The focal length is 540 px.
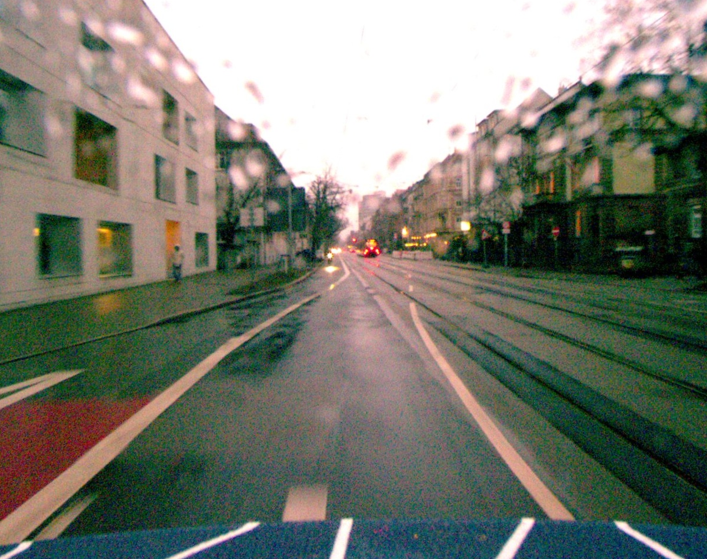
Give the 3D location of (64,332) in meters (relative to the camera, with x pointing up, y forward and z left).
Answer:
(-1.15, 11.98, 6.47)

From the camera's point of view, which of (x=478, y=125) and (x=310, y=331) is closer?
(x=310, y=331)

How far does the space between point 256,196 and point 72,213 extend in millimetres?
27235

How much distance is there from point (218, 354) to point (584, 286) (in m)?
16.9

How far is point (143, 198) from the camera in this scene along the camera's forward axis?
2344cm

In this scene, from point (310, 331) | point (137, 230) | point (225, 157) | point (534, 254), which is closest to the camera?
point (310, 331)

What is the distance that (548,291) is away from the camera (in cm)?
1879

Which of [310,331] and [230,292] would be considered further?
[230,292]

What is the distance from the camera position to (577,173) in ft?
129

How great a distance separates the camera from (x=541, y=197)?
1788 inches

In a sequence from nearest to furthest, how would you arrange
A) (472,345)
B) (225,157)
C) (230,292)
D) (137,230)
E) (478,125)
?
(472,345), (230,292), (137,230), (225,157), (478,125)

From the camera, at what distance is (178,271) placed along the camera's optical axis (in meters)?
24.6

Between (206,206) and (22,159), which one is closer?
(22,159)

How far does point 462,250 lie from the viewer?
57329 millimetres

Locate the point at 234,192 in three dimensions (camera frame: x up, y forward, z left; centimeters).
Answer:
(717, 4322, 972)

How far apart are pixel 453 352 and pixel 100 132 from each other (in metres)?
18.3

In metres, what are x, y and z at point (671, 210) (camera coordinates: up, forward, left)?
(4.18, 31.93, -18.97)

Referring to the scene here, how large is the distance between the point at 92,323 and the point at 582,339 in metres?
11.0

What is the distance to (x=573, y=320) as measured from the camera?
11.5m

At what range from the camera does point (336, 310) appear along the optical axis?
1444cm

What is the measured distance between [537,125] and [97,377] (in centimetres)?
5046

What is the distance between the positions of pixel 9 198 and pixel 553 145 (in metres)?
43.7

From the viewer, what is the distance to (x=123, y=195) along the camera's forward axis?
2133 cm
